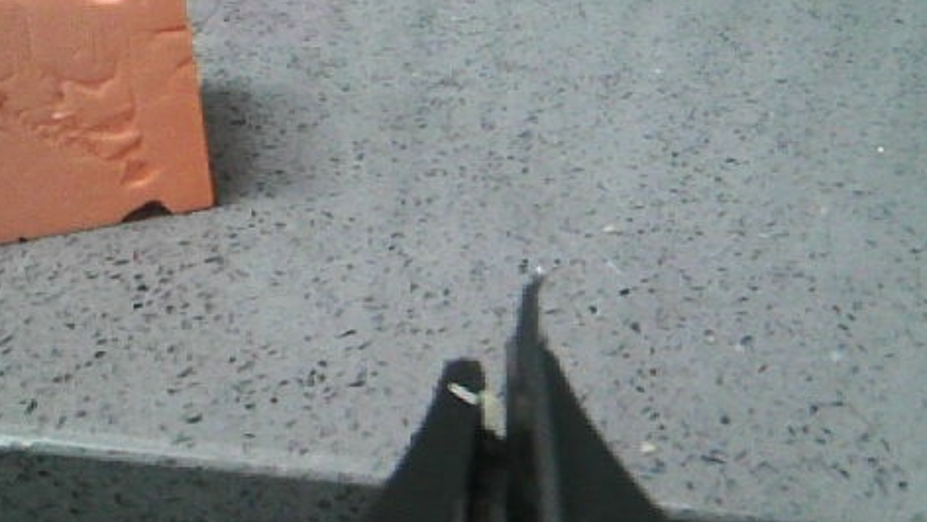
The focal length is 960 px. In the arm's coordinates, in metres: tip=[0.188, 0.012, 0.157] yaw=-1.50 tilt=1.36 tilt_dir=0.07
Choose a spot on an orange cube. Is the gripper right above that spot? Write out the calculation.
Orange cube: at (30, 69)
Going straight down, the gripper lands: below the image
Error right in the image ≈ -0.099 m
Error up in the image ≈ 0.101 m
Image right, in the arm's axes = (cos(yaw), sin(yaw)) = (cos(-1.50), sin(-1.50)) = (0.071, -0.997)
Image up, in the arm's axes = (-sin(yaw), cos(yaw)) = (0.997, 0.071)
Move = error right * image right + error up * image up = -0.099 * (0.071, -0.997) + 0.101 * (0.997, 0.071) = (0.094, 0.106) m
Goal = tip + move = (0.188, 0.012) + (0.094, 0.106) = (0.282, 0.118) m
Distance to move = sqrt(0.094^2 + 0.106^2) = 0.142 m
Lined up (within 0.02 m)? 0.142 >= 0.02, so no
